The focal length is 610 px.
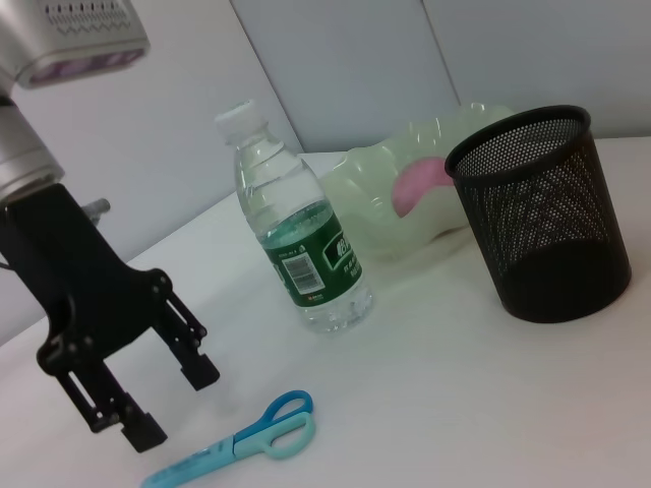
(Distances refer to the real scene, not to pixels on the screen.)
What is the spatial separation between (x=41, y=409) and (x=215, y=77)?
21.49 inches

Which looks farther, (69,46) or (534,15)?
(534,15)

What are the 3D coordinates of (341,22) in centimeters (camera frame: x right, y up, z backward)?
(1.1, 27.4, -76.0)

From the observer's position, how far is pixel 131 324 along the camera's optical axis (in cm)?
35.1

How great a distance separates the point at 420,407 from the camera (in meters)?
0.35

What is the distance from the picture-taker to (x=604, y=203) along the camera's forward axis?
1.148ft

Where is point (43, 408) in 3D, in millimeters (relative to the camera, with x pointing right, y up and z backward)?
(-269, -151, -579)

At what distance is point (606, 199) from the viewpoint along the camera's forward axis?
1.154 ft

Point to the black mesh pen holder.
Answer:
[541, 230]

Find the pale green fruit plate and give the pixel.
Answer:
(387, 218)

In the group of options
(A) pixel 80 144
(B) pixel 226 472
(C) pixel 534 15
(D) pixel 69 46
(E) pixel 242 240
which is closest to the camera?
(D) pixel 69 46

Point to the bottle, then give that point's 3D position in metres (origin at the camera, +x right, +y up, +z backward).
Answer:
(296, 247), at (-0.025, -0.001, -0.432)

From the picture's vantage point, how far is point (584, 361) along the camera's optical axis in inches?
13.04

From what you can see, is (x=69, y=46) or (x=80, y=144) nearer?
(x=69, y=46)

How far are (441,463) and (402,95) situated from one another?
527mm

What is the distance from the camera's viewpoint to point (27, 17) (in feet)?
1.01

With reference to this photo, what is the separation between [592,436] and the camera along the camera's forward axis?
28.7 centimetres

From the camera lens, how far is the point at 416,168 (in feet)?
1.73

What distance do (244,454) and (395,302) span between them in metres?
0.16

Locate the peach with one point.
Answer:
(416, 183)

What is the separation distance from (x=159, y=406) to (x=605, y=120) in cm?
45.3
